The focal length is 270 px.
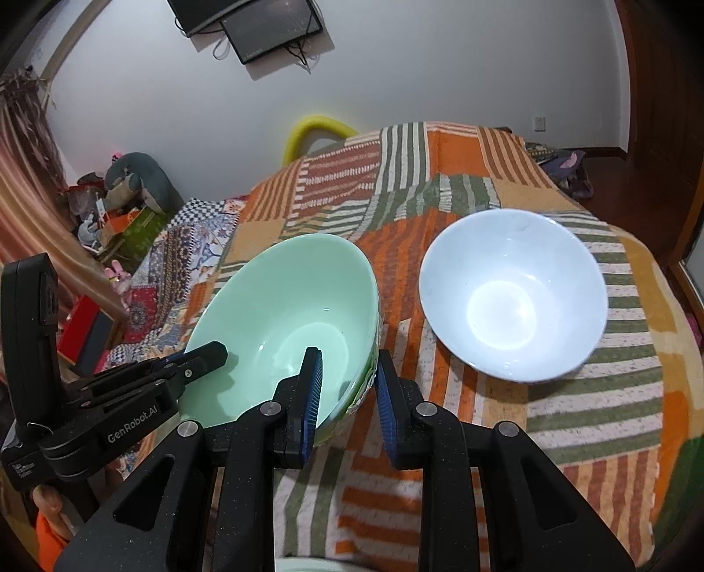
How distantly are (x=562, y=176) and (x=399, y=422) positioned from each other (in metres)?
1.360

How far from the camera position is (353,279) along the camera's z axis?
0.522ft

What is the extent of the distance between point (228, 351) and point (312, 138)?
50.32 inches

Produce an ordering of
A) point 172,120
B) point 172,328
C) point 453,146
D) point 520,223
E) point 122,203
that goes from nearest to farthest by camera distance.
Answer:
point 520,223 < point 453,146 < point 172,328 < point 172,120 < point 122,203

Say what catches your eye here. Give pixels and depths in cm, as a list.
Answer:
- white bowl [513,295]: 19.4 cm

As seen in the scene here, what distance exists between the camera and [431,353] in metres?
0.188

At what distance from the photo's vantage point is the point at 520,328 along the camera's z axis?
178 millimetres

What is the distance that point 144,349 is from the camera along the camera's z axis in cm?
55.1

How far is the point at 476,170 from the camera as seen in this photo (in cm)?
39.2

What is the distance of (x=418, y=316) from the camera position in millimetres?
206

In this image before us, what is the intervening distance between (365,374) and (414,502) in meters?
0.114

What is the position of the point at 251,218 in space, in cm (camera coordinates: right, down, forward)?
(-21.7, -17.4, 59.4)

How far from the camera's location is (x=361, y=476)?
0.147 m

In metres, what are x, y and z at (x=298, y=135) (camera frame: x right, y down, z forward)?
(-0.221, -0.763, 1.150)

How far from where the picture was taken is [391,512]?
5.15 inches

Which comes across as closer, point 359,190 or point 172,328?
point 359,190

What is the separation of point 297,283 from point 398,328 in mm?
85

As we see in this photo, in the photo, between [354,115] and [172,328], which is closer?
[172,328]
